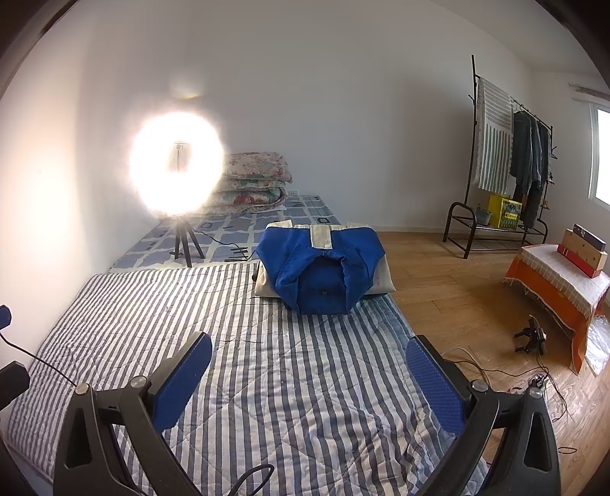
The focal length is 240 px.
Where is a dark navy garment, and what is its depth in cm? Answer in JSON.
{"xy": [314, 279], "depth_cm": 49.0}
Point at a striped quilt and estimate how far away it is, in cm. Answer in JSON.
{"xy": [318, 396], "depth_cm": 33.3}
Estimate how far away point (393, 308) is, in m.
0.526
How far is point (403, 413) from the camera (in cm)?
28.0
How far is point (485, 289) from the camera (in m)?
1.093
